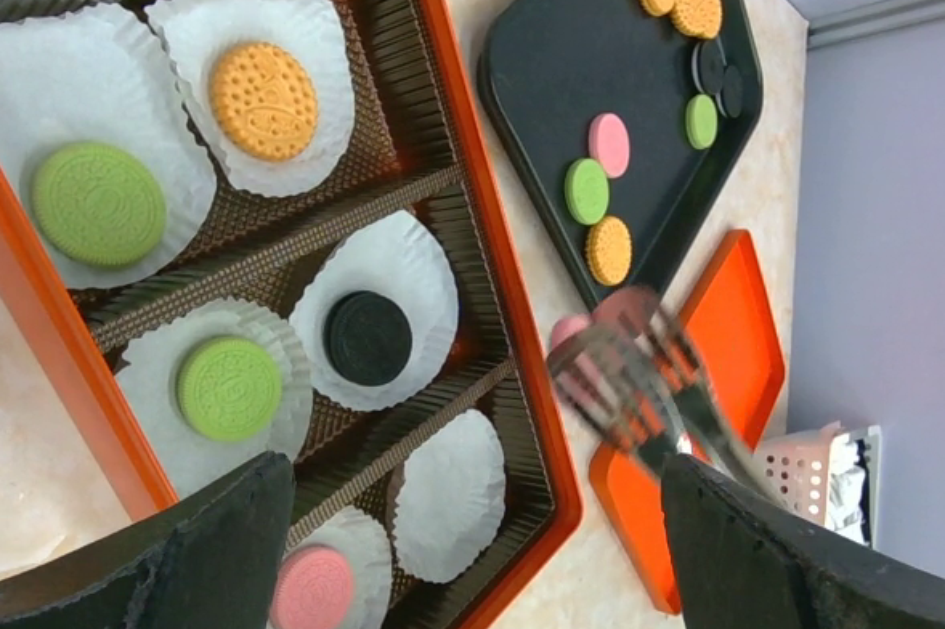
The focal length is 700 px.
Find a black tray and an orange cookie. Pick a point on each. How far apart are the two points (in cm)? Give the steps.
Black tray: at (583, 60), depth ≈ 47.7 cm
Orange cookie: at (265, 111), depth ≈ 29.2 cm
Difference in the image plane ≈ 19.5 cm
Depth difference = 47.7 - 29.2 = 18.5 cm
Total distance = √(difference in the image plane² + depth difference²) = √(19.5² + 18.5²) = 26.9 cm
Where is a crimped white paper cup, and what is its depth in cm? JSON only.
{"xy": [63, 79], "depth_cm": 24.3}
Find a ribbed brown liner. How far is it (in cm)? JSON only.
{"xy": [265, 241], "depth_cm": 27.2}
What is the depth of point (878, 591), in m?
0.074
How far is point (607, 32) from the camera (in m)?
0.494
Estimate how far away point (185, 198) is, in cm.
27.4
